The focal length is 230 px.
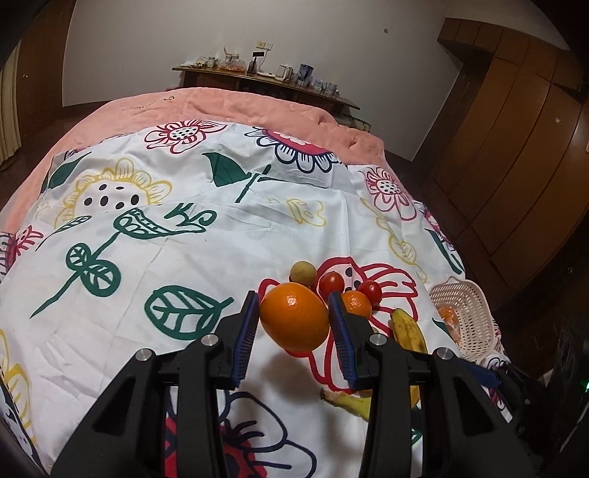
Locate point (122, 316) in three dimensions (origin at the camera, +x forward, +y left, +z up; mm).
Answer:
(113, 113, -50)

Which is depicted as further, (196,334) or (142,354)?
(196,334)

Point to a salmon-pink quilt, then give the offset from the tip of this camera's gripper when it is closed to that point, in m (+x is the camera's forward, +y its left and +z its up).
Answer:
(228, 110), offset (0.651, 0.259, 0.562)

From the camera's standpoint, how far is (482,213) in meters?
1.419

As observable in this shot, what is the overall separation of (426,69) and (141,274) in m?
3.538

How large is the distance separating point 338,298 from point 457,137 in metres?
2.476

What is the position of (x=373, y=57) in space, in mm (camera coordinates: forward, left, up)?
(1936, -977, 2234)

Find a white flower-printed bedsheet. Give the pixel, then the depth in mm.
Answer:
(206, 257), 188 mm

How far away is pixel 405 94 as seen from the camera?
2295 mm

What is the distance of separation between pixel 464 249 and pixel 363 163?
161.9cm

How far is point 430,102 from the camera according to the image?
2.351 m

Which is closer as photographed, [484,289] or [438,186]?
[484,289]

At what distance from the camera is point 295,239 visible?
26.9cm

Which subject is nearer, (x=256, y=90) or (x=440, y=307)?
(x=440, y=307)

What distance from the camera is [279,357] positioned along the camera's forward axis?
0.513 feet

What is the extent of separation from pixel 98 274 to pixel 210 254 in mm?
102

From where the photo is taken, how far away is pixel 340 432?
12.7 cm

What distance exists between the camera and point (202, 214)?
24.5 cm

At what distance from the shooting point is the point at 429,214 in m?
0.676
